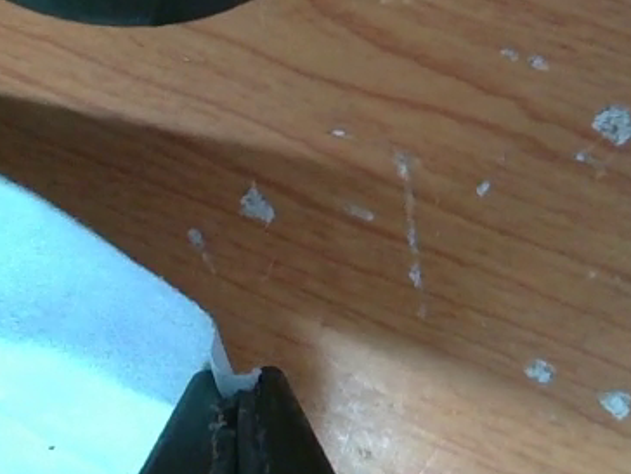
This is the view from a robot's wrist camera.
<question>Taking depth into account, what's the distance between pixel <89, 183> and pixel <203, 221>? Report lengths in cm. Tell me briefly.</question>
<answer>approx 2.2 cm</answer>
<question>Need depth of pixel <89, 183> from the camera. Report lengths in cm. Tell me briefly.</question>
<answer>Somewhere near 11.6 cm.</answer>
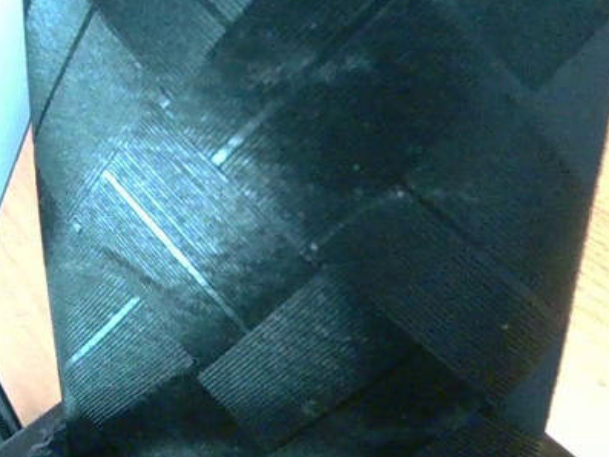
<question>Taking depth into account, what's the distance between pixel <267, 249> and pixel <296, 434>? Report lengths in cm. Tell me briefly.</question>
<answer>approx 2.1 cm</answer>
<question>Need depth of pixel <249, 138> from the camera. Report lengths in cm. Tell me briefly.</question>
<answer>Somewhere near 6.0 cm.</answer>
